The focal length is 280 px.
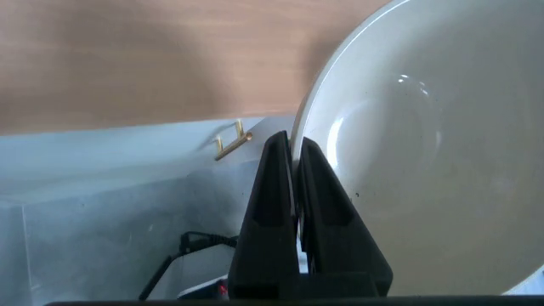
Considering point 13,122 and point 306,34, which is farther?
point 306,34

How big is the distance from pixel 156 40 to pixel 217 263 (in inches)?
25.64

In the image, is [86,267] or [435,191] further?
[86,267]

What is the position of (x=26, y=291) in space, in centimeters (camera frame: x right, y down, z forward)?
(-64.3, 35.6, 71.8)

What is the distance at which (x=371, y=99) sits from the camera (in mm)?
159

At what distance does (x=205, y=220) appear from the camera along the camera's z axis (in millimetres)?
985

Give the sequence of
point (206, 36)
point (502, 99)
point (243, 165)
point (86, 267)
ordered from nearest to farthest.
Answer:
point (502, 99)
point (206, 36)
point (86, 267)
point (243, 165)

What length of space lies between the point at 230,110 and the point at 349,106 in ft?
0.43

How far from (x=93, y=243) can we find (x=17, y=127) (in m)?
0.78

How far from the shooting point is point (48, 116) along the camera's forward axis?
0.609 ft

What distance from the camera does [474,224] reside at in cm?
15.5

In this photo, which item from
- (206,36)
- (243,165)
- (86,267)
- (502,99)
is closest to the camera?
(502,99)

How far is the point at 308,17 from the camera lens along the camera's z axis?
1.140ft

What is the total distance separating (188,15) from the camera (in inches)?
10.27

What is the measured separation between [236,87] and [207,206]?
2.597ft

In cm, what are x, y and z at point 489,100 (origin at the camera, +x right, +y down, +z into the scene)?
(12.1, -3.1, 15.1)

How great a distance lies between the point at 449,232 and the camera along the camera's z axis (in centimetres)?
15.8

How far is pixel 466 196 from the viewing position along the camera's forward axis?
0.528ft

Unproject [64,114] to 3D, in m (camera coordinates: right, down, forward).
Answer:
(-0.144, -0.029, 0.191)

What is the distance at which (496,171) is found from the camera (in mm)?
155

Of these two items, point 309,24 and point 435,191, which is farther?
point 309,24

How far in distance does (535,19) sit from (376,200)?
0.378 ft

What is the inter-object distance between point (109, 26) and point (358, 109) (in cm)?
20.7
